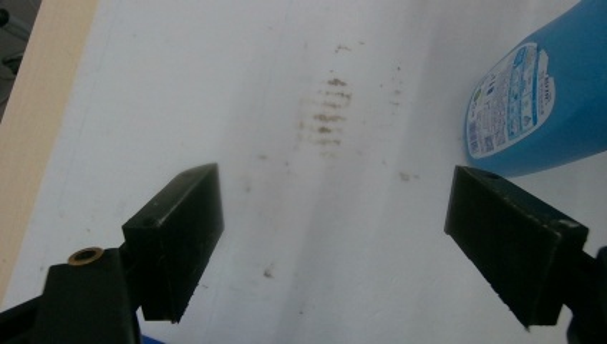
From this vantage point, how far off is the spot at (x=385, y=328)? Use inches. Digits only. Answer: 9.9
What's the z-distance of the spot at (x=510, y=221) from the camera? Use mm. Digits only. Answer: 74
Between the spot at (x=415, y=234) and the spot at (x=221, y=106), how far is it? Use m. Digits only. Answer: 0.209
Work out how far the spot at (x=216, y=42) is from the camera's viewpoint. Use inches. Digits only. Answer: 11.9
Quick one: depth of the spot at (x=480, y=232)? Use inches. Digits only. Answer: 3.4
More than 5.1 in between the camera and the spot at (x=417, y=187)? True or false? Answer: True.
